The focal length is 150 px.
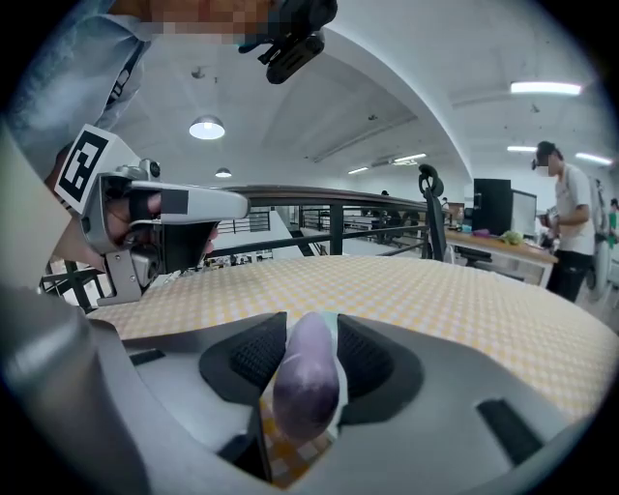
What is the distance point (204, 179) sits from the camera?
15.389 feet

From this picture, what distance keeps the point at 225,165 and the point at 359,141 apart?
492.5 centimetres

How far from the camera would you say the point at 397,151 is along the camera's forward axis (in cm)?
445.2

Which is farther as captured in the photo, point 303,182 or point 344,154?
point 303,182

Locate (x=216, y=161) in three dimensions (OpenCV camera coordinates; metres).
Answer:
(-3.643, -3.161, 4.614)

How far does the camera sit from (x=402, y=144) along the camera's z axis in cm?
388.8

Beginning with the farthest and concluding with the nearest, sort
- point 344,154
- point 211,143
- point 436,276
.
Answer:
point 344,154
point 211,143
point 436,276

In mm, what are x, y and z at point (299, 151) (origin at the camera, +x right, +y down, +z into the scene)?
(-485, -3819, 5424)

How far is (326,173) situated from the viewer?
21.002ft

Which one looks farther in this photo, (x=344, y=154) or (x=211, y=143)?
(x=344, y=154)

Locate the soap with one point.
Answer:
(308, 376)

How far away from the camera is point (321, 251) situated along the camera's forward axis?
5.336 m

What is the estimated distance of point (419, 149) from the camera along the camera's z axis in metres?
3.815

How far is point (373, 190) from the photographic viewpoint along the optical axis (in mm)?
6372

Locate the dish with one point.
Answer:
[333, 327]

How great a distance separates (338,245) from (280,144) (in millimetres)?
5648

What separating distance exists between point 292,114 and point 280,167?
268.8cm

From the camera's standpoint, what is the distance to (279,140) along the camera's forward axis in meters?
4.504

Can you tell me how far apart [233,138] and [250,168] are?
1397mm
